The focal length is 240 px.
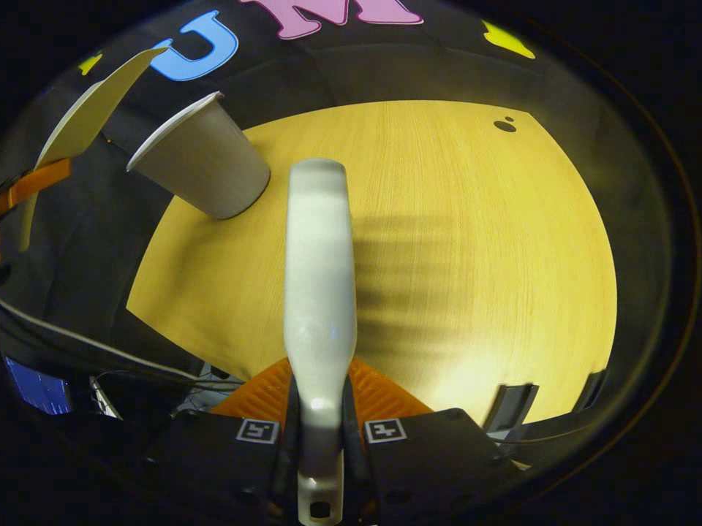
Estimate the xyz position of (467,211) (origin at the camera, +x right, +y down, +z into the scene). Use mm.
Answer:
(172, -84, 304)

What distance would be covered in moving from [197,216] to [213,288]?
0.243 m

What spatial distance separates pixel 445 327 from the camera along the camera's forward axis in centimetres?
25.7

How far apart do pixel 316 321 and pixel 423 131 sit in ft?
1.520

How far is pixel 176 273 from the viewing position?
0.417m

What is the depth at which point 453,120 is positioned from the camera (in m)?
0.379

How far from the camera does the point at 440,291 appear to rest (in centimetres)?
27.6

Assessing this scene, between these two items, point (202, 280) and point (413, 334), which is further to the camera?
point (202, 280)

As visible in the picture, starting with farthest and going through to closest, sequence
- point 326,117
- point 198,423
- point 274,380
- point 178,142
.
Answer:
1. point 326,117
2. point 178,142
3. point 274,380
4. point 198,423

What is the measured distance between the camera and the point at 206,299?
1.198 ft

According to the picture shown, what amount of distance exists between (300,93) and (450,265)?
58.7cm

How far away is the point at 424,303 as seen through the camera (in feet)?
0.904

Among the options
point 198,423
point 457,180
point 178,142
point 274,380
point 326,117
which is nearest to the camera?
point 198,423

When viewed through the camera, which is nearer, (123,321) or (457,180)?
(457,180)

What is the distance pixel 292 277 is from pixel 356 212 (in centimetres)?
25.9

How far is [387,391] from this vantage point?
9.9 cm

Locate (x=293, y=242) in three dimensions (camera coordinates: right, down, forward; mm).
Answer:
(-28, -12, 114)

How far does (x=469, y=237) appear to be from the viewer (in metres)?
0.290

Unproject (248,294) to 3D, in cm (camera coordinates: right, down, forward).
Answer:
(-16.1, 5.8, 34.4)

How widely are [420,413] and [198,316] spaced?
1.378ft

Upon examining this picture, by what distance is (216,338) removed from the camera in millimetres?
330

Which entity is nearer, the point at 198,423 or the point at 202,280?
the point at 198,423

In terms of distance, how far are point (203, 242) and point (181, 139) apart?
10.43 inches
